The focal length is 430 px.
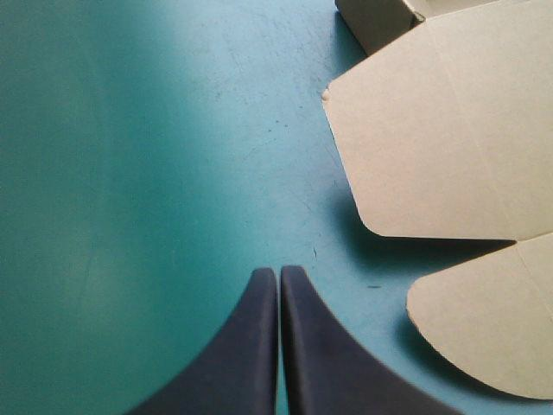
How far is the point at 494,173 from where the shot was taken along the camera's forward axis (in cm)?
25.1

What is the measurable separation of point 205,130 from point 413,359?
0.24 metres

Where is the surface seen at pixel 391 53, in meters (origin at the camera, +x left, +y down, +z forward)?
(-0.076, -0.086, 0.277)

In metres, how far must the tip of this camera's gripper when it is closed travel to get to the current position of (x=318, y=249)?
0.18

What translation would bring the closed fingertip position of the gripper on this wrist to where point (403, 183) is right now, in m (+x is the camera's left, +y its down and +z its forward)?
(-0.078, -0.033, 0.140)

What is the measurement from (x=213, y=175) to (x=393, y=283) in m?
0.16

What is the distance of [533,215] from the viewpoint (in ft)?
0.80

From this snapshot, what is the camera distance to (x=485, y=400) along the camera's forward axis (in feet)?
0.80

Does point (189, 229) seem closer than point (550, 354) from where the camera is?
No

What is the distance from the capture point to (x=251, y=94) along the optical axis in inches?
15.61

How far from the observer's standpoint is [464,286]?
244mm

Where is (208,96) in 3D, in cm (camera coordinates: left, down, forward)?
(6.1, -8.4, 40.2)

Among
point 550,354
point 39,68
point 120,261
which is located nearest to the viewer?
point 550,354

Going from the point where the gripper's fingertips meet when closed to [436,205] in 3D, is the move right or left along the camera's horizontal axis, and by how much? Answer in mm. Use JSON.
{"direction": "right", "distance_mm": 95}

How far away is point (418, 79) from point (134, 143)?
24.0 centimetres

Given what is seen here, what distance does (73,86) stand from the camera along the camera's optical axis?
428 millimetres

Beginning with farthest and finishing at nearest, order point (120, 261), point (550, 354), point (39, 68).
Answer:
point (39, 68) > point (120, 261) > point (550, 354)

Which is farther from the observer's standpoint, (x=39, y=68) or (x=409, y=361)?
(x=39, y=68)

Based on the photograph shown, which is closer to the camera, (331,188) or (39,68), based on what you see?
(331,188)

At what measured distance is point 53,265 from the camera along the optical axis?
316mm

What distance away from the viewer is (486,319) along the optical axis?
0.773 feet

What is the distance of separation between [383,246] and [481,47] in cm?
14.2

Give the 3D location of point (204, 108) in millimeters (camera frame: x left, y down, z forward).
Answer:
(63, -71, 393)

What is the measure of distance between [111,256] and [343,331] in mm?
268

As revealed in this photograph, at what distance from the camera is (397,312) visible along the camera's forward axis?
274 mm

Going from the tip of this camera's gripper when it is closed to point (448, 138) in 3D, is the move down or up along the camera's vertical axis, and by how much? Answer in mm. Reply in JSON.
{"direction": "up", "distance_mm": 60}

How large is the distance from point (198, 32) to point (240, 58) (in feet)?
0.22
